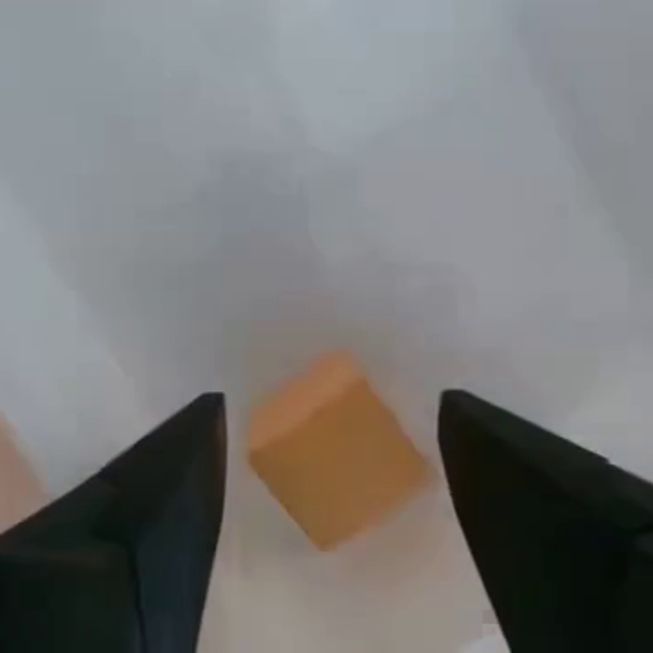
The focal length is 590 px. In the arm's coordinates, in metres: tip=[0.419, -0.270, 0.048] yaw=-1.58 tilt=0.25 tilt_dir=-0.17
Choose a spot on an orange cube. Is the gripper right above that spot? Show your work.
Orange cube: at (332, 474)
Where the gripper would land: (324, 402)
Gap right in the picture: about 0.002 m
Gap up in the picture: about -0.016 m
Picture right, in the arm's axes = (cos(yaw), sin(yaw)) = (cos(-1.58), sin(-1.58)) = (-0.009, -1.000)
Picture up, in the arm's axes = (-sin(yaw), cos(yaw)) = (1.000, -0.009)
Move = gap right * picture right + gap up * picture up = 0.002 * (-0.009, -1.000) + (-0.016) * (1.000, -0.009) = (-0.016, -0.002) m
Goal = tip + move = (0.419, -0.270) + (-0.016, -0.002) = (0.403, -0.272) m
Length of the move = sqrt((-0.016)^2 + (-0.002)^2) = 0.016 m
Lined up (within 0.02 m)? 0.016 < 0.02, so yes
